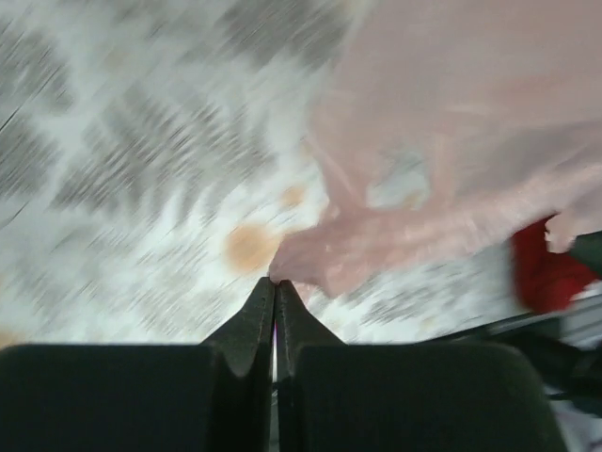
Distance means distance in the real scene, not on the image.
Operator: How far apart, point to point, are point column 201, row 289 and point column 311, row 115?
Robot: About 16.6 centimetres apart.
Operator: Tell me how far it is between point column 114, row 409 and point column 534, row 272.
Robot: approx 57.1 centimetres
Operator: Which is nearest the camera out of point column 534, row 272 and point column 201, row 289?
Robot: The nearer one is point column 201, row 289.
